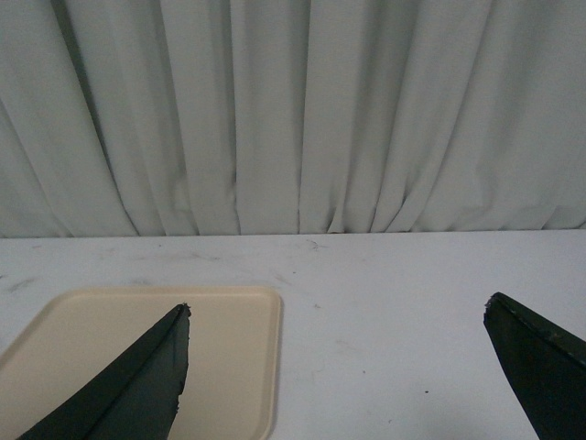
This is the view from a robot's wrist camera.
Operator: Tell me if point (59, 227) is beyond 25 cm from the camera. Answer yes or no.
Robot: Yes
Operator: Can you see whether point (16, 405) or point (526, 132) is farther from the camera?
Robot: Point (526, 132)
Operator: What is the distance between point (515, 367) and point (526, 132), measured point to point?
Robot: About 52.3 cm
Operator: how far away is point (562, 421) from the camera in this shot
Robot: About 7.6 cm
Operator: Need to know the nearer one: point (83, 173) or point (515, 367).
Robot: Point (515, 367)
Operator: Give the depth of point (92, 218) relative to the camera.
Robot: About 60.5 cm
Operator: Say how far point (562, 421) is from point (59, 227).
Robot: About 71.6 cm
